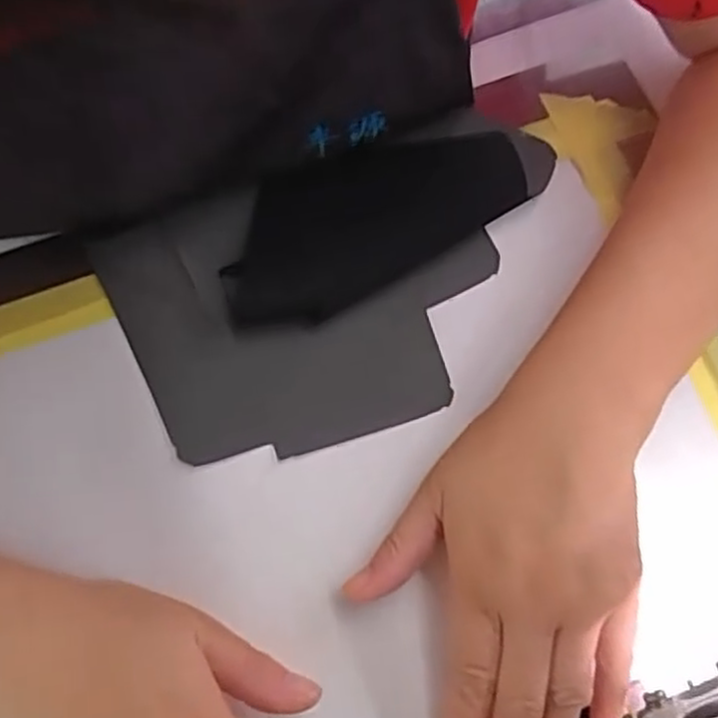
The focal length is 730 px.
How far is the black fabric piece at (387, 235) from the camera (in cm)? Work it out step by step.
Opposite edges: (233, 326), (550, 146)
Real size: about 17.3 cm
Size in the image = sqrt((550 - 233)^2 + (326 - 146)^2) = 365 px
Distance from the camera = focal length * real size / size in the image = 730 * 17.3 / 365 = 34.6 cm
